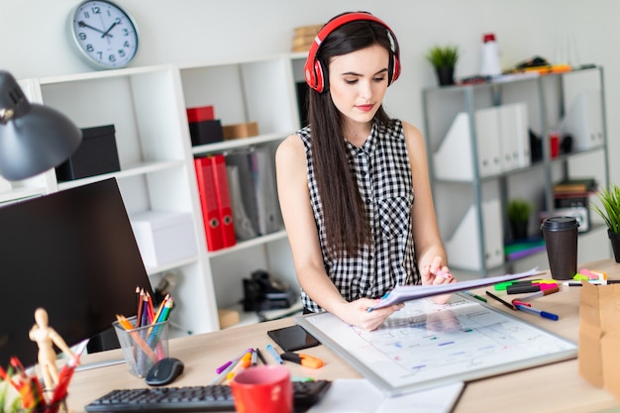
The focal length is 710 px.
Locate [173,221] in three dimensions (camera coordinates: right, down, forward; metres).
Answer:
(-0.54, 0.06, 2.81)

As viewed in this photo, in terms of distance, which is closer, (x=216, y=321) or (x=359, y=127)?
(x=359, y=127)

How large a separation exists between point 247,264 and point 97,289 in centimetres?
192

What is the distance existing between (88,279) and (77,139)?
410 millimetres

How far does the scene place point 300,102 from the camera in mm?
3254

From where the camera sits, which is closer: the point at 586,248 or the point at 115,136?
the point at 115,136

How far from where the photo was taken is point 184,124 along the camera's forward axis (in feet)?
9.30

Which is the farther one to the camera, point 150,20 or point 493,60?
point 493,60

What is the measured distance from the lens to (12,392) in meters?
1.16

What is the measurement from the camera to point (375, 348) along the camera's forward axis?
4.55 ft

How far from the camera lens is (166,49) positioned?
10.1 feet

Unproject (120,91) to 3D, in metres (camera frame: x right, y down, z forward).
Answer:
(-0.80, -0.48, 2.98)

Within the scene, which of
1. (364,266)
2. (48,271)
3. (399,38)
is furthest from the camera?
(399,38)

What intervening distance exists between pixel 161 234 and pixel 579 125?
2.73 meters

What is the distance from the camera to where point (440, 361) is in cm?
129

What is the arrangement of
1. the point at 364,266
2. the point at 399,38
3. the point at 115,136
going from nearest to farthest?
the point at 364,266
the point at 115,136
the point at 399,38

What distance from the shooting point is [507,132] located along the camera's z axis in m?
3.81

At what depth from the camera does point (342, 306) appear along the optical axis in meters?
1.60

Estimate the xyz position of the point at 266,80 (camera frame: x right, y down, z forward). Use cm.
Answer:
(-20, -58, 325)

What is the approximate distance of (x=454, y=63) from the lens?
12.5 ft

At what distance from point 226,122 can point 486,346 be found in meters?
2.21

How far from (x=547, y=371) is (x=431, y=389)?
0.68 ft

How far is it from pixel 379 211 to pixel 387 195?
0.17 ft
